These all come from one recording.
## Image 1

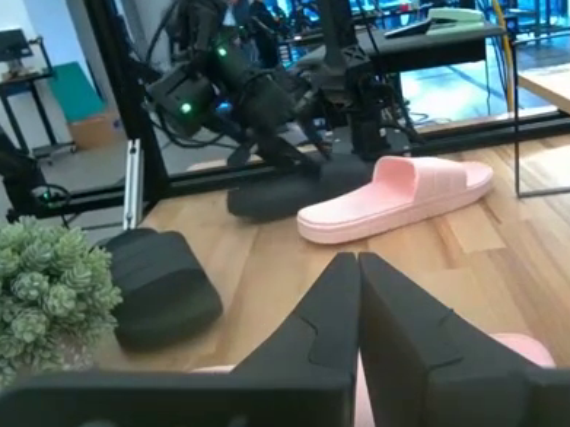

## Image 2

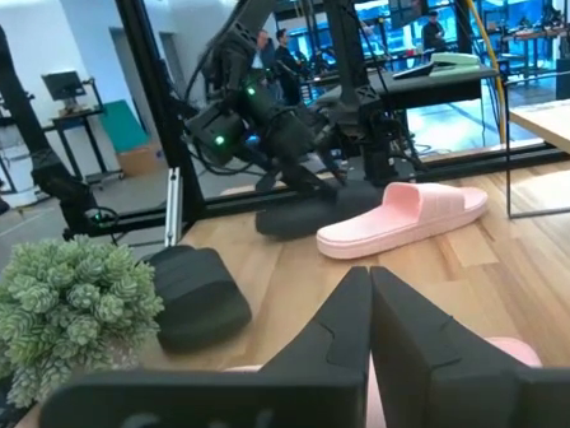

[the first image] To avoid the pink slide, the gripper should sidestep left.
